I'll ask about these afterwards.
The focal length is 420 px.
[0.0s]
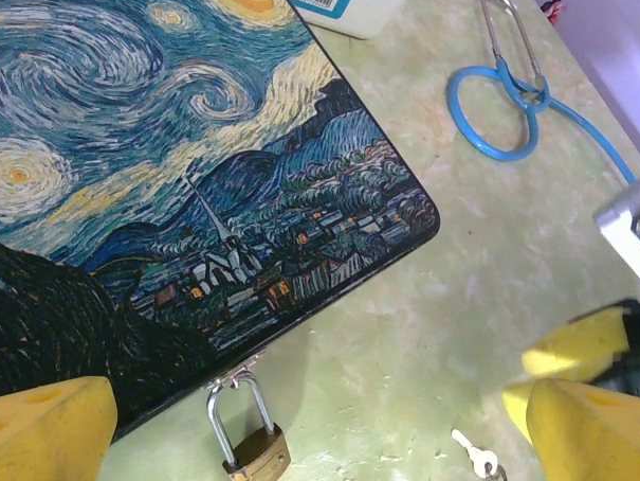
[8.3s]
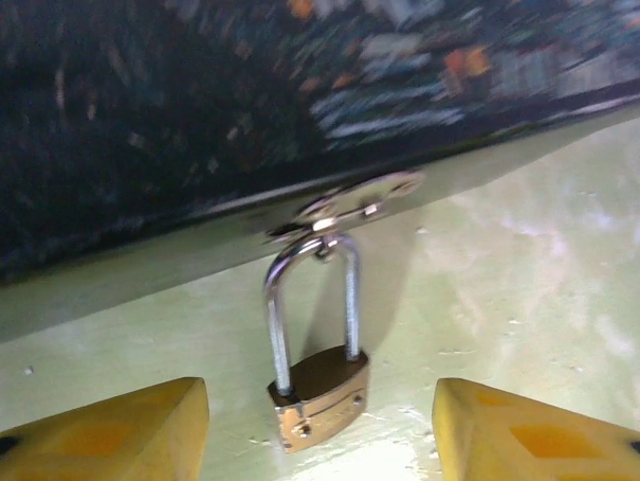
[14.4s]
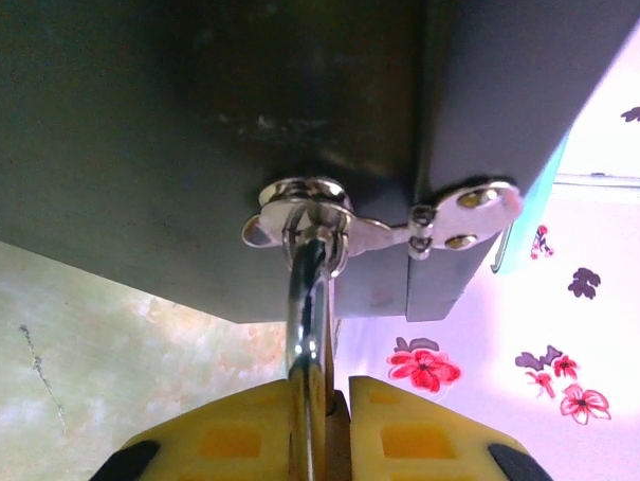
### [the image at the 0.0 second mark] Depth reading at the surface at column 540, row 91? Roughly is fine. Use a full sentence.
Seen from the camera, the surface at column 540, row 91 lies at a depth of 455 mm.

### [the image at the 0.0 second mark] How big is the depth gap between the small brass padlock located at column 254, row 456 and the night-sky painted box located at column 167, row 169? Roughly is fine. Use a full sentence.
Compared with the night-sky painted box located at column 167, row 169, the small brass padlock located at column 254, row 456 is farther from the lens by 27 mm.

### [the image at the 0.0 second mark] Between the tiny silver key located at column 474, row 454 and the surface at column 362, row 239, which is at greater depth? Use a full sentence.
Comparing how far the tiny silver key located at column 474, row 454 and the surface at column 362, row 239 are from the camera, the farther is the tiny silver key located at column 474, row 454.

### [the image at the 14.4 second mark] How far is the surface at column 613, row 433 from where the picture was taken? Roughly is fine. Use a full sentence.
The surface at column 613, row 433 lies at roughly 616 mm from the camera.

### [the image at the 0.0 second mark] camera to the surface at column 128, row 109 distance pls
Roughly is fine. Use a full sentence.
The range from the camera to the surface at column 128, row 109 is 161 mm.

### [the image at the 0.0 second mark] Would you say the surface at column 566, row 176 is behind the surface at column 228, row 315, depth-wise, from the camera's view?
yes

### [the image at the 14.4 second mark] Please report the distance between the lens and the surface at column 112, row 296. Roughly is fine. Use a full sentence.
The distance between the lens and the surface at column 112, row 296 is 140 mm.

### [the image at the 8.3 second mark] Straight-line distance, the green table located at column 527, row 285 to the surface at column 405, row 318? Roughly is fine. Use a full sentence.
The direct distance between the green table located at column 527, row 285 and the surface at column 405, row 318 works out to 63 mm.

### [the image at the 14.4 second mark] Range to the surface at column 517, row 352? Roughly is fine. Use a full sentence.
The depth of the surface at column 517, row 352 is 682 mm.

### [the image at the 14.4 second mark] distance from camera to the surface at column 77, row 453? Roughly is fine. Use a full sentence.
The distance between the lens and the surface at column 77, row 453 is 130 mm.

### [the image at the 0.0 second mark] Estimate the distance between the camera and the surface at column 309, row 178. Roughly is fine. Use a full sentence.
The surface at column 309, row 178 appears at a camera distance of 183 mm.

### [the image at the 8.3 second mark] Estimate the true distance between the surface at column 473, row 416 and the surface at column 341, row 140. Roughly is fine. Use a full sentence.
The real-world distance between the surface at column 473, row 416 and the surface at column 341, row 140 is approximately 54 mm.

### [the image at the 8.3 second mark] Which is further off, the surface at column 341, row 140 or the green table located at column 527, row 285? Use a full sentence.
From the camera's viewpoint, the farther of the surface at column 341, row 140 and the green table located at column 527, row 285 is the green table located at column 527, row 285.

